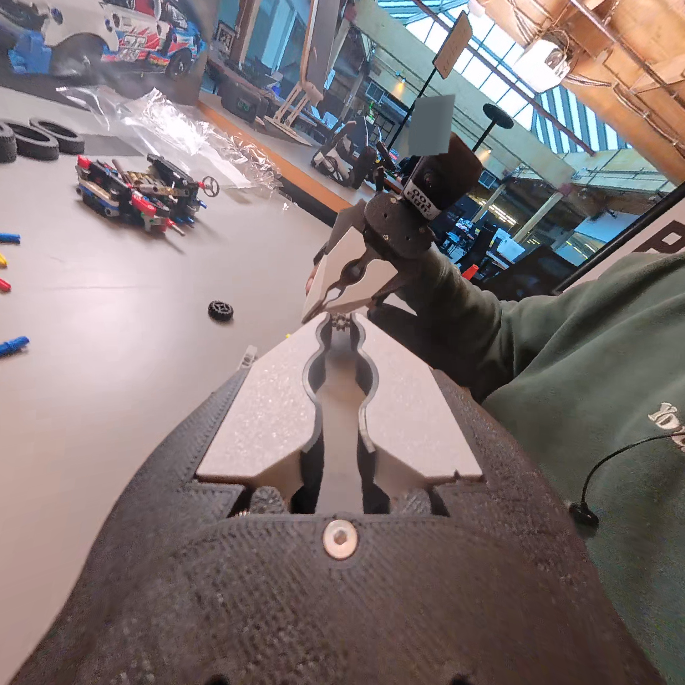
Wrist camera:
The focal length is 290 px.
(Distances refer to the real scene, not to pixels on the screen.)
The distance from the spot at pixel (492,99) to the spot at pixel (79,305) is 676 centimeters.
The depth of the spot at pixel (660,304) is 26 centimeters.
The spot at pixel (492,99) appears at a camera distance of 485 centimeters.
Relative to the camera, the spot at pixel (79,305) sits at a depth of 19 centimeters.
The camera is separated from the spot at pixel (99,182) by 26 centimeters.
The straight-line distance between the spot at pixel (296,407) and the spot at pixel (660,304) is 36 centimeters.
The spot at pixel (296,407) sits 8 centimeters from the camera.
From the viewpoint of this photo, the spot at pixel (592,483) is 22 centimeters away.
